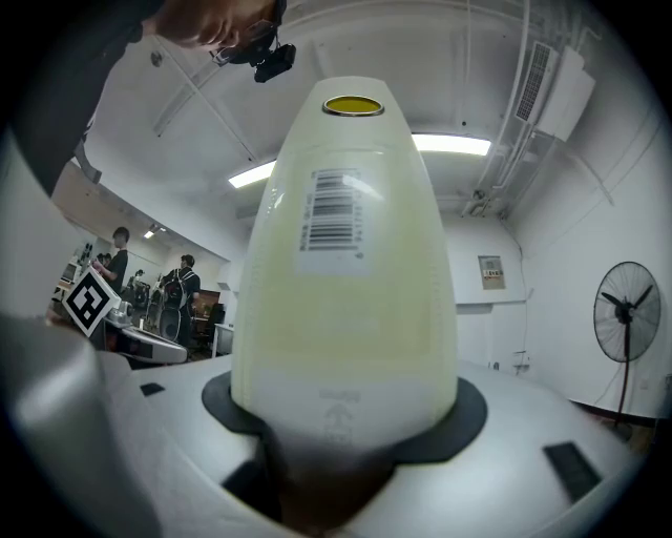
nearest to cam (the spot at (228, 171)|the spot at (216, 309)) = the spot at (228, 171)
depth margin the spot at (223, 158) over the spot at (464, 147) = 0.79 m
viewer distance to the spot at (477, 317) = 1.82 m
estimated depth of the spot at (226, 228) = 3.02 m
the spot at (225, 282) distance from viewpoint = 3.11 m
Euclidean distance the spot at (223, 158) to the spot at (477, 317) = 4.61 m
